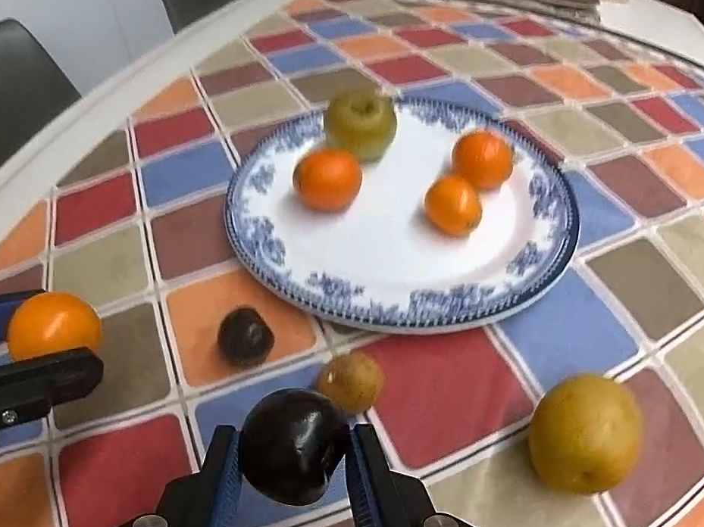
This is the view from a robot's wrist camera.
Q: For a two-finger grasp, how wide is the dark plum?
A. 0.6 centimeters
B. 1.2 centimeters
C. 2.6 centimeters
A: C
Q: What's the z-distance of the dark plum from the camera?
A. 16.6 centimeters
B. 4.6 centimeters
C. 7.0 centimeters
D. 10.8 centimeters
A: D
